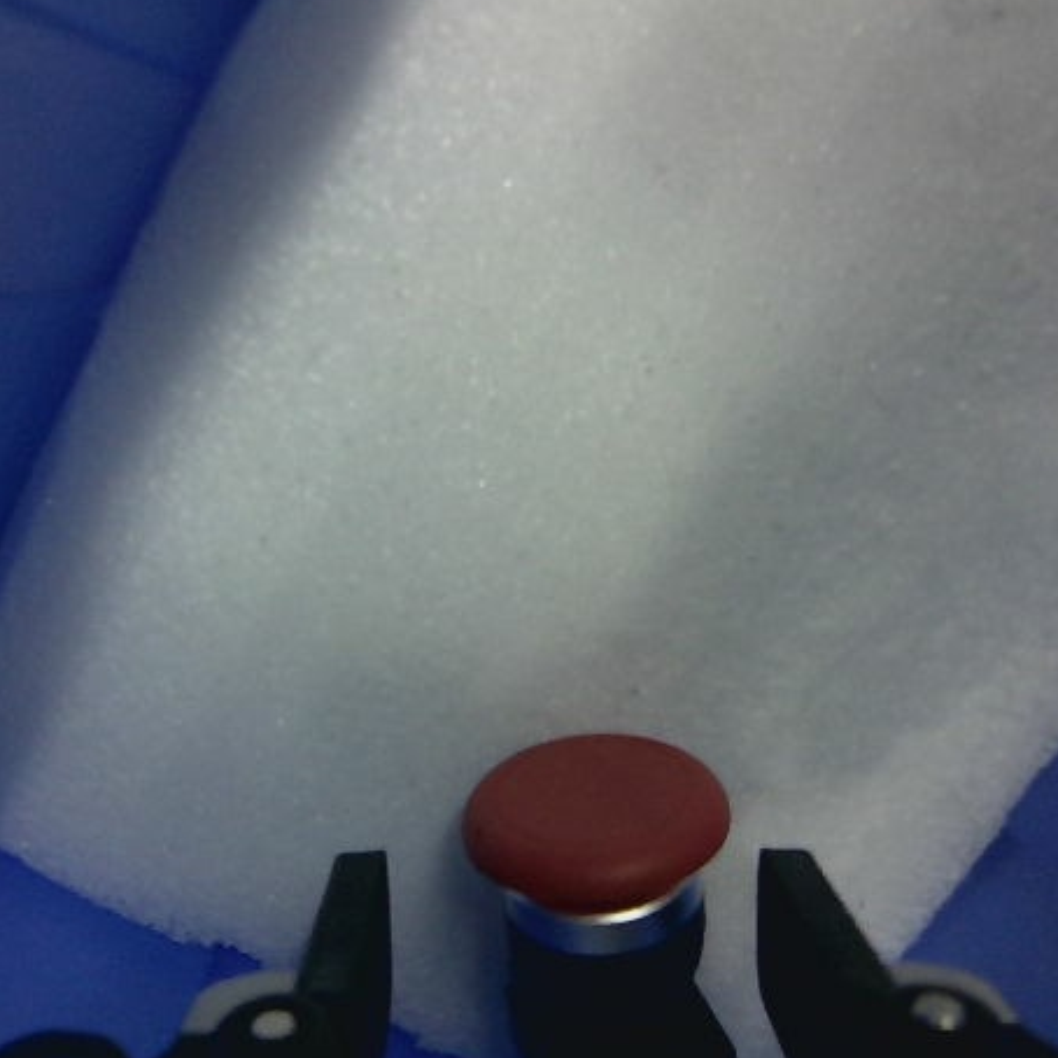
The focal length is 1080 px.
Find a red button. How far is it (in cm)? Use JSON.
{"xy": [590, 823], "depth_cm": 15.3}
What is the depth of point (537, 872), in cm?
15.0
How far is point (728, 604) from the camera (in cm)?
17.1
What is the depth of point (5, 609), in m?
0.17
